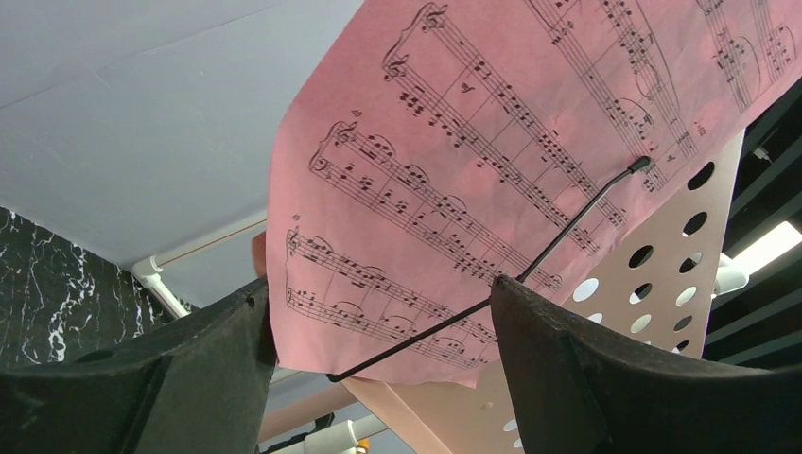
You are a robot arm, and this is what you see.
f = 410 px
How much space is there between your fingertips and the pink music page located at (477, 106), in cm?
8.2 cm.
